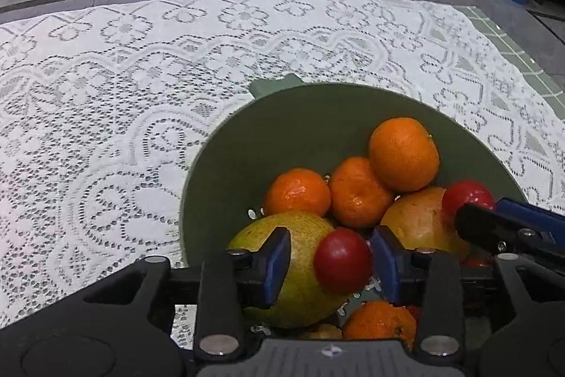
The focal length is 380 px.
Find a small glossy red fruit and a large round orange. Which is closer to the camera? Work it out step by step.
Small glossy red fruit: at (342, 259), depth ≈ 16.3 cm
Large round orange: at (403, 154), depth ≈ 22.4 cm
Compare the depths: 16.3 < 22.4
Answer: small glossy red fruit
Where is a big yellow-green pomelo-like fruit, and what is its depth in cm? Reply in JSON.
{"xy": [299, 293], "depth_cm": 17.2}
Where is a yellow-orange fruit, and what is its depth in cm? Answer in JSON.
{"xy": [416, 221], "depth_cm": 21.4}
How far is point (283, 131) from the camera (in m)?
0.231
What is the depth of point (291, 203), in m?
0.222
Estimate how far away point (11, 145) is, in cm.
22.9
